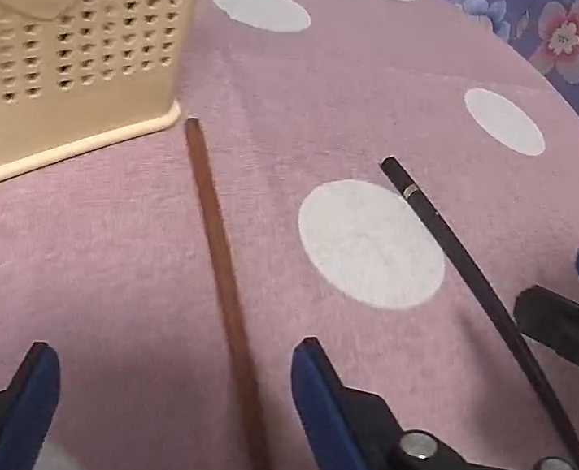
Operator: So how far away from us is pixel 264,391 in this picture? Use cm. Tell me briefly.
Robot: Close to 15.9 cm.
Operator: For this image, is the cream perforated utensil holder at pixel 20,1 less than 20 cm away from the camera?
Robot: yes
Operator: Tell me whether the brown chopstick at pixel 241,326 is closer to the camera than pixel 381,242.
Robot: yes
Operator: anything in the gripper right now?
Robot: No, the gripper doesn't appear to be holding anything.
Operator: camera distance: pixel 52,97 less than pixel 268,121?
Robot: yes
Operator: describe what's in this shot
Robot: A brown stick and a black stick lie on a pink cloth with white dots, with a cream perforated container at the upper left and dark gripper parts along the bottom and right edges.
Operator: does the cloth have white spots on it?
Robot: Yes, white spots.
